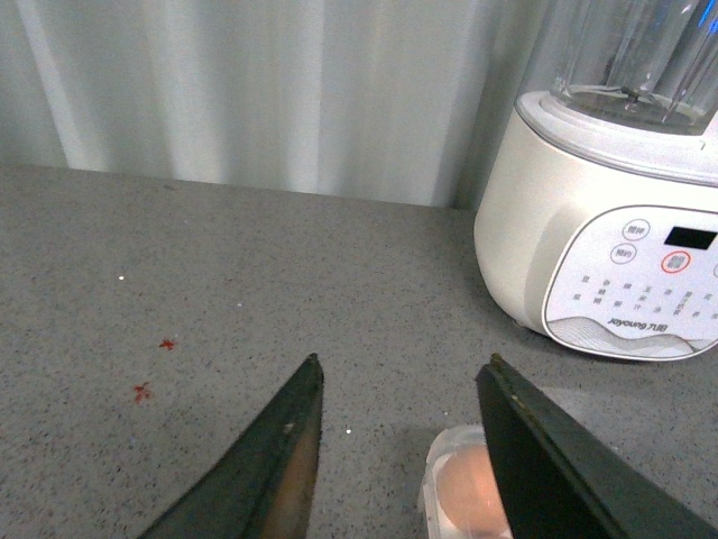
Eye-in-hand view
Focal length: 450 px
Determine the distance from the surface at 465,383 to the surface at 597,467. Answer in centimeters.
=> 29.2 centimeters
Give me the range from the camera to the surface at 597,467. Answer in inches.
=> 2.6 inches
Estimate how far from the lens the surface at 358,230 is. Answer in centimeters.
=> 53.1 centimeters
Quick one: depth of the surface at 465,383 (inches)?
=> 13.7 inches
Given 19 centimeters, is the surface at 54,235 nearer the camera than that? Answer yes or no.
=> No
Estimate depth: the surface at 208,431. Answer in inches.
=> 11.4 inches
